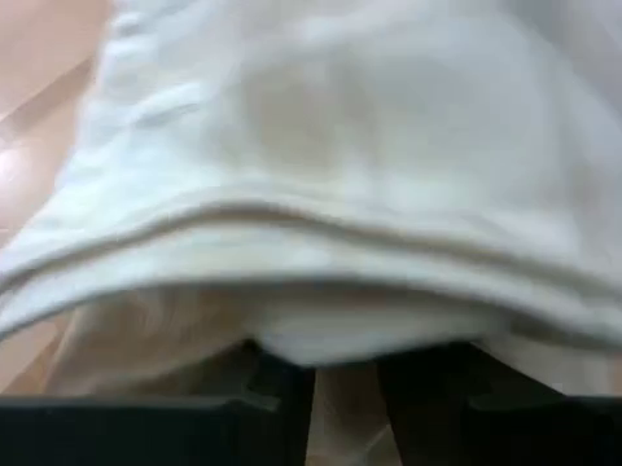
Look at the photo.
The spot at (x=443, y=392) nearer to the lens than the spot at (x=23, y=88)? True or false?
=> True.
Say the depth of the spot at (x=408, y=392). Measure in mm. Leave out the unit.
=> 77
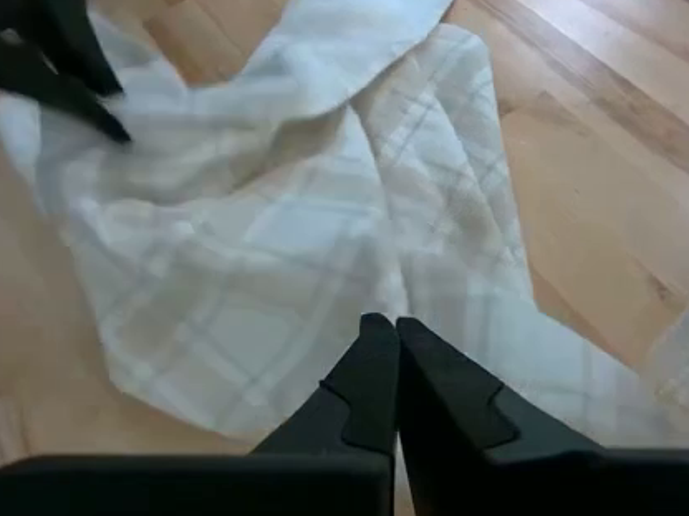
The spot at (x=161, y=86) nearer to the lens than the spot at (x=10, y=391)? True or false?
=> False.
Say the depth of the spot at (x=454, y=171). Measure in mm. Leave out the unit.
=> 323
